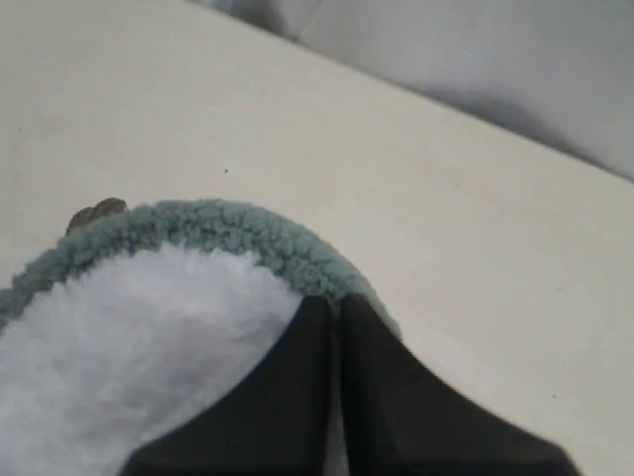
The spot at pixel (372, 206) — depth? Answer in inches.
Roughly 12.0 in.

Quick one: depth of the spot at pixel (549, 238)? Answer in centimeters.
Roughly 29.9 cm.

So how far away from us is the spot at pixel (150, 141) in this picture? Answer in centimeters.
Roughly 32.4 cm.

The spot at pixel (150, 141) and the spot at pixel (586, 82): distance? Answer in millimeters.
Roughly 266 mm.

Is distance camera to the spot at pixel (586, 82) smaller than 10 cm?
No.

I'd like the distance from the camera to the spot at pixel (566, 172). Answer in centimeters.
Roughly 31.6 cm.

